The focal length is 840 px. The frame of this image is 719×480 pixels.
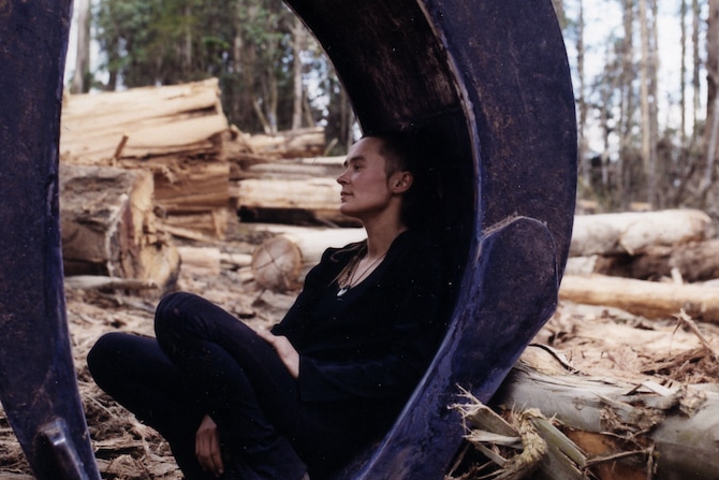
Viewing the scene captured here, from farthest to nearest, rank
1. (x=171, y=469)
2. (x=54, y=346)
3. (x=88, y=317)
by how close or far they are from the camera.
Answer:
1. (x=88, y=317)
2. (x=171, y=469)
3. (x=54, y=346)

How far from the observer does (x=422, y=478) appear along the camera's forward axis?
228cm

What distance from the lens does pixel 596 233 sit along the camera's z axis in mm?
8272

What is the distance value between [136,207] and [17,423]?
4.14 m

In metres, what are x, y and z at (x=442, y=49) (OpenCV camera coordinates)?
(0.22, -0.51, 2.26)

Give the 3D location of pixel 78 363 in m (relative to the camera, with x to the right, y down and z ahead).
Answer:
(-1.33, 0.58, 4.00)

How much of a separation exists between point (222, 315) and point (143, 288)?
3606 millimetres

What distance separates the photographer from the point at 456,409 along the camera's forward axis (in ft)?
7.55

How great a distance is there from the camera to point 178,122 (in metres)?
7.48

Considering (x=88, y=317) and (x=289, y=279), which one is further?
(x=289, y=279)

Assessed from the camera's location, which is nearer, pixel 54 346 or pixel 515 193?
pixel 54 346

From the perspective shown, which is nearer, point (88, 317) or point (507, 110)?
point (507, 110)

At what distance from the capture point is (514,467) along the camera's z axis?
82.3 inches

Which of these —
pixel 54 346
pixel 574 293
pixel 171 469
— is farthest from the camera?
pixel 574 293

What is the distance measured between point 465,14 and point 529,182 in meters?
0.49

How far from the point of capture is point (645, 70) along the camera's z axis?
71.3 ft

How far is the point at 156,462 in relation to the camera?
9.19 feet

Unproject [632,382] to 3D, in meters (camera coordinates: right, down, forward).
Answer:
(0.75, 0.39, 2.30)

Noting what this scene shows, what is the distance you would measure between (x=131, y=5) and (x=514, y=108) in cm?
2023

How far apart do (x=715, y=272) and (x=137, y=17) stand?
659 inches

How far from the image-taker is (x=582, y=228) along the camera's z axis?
821 cm

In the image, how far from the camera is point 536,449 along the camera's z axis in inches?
82.3

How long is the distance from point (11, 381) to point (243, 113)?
19208mm
